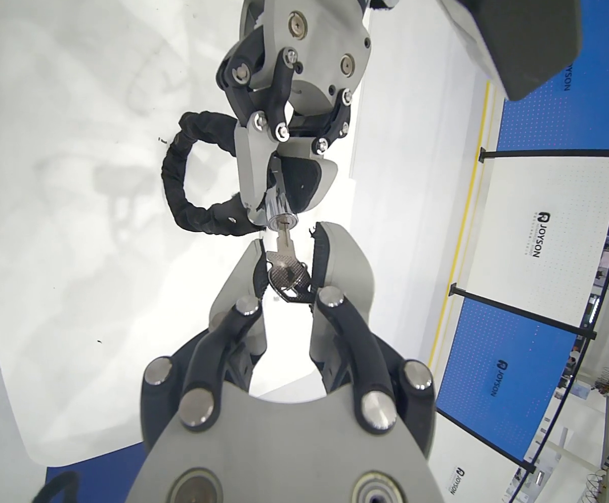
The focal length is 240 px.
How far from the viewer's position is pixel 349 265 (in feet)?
0.32

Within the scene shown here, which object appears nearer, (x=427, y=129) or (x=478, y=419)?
(x=427, y=129)

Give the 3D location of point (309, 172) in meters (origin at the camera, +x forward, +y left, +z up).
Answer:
(0.149, -0.002, 0.049)

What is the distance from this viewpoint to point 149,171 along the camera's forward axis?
12.88 inches

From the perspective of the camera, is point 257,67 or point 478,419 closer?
point 257,67

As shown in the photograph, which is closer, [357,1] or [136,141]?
[357,1]

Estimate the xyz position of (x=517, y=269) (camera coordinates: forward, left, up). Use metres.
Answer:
(2.488, -2.248, -0.192)

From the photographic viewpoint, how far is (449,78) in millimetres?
1764

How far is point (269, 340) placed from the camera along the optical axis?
544 millimetres

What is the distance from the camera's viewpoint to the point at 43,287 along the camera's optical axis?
0.29 metres

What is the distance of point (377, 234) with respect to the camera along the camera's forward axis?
168.2cm

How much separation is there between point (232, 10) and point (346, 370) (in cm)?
49.0

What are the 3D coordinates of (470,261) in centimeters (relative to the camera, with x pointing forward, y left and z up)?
(284.0, -196.4, -12.3)

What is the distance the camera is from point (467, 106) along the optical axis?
203.6cm

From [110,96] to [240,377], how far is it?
387 millimetres

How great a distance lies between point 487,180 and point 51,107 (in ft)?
11.26

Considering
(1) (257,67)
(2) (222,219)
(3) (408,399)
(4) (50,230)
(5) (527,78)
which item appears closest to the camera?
(3) (408,399)

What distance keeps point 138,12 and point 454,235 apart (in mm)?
2878

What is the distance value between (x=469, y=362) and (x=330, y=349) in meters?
3.39

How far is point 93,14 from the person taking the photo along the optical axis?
0.24m

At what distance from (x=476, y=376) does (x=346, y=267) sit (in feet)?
11.20

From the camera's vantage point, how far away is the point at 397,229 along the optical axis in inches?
71.31

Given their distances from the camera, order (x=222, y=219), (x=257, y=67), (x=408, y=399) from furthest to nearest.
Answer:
(x=222, y=219) > (x=257, y=67) > (x=408, y=399)
